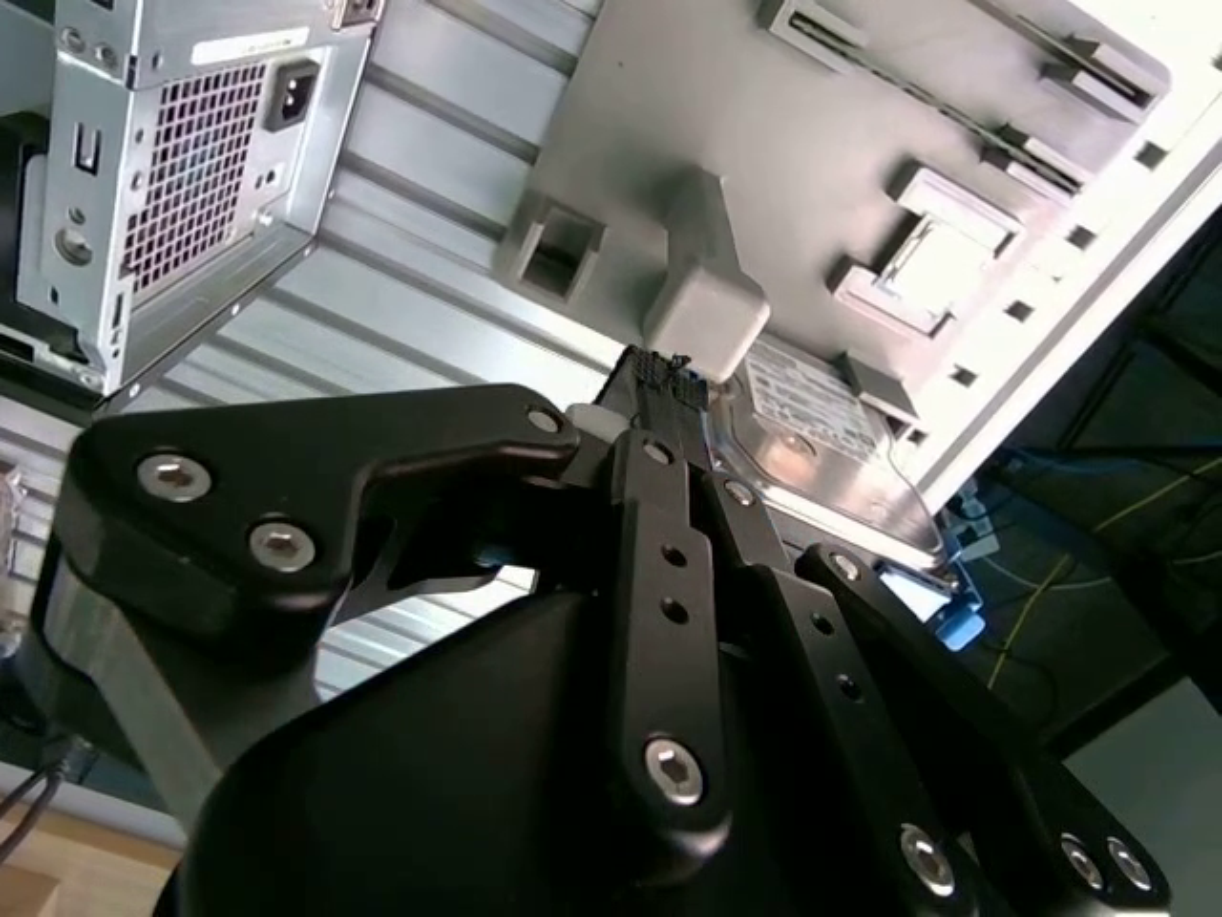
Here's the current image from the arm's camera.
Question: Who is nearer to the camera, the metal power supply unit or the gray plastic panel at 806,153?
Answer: The metal power supply unit.

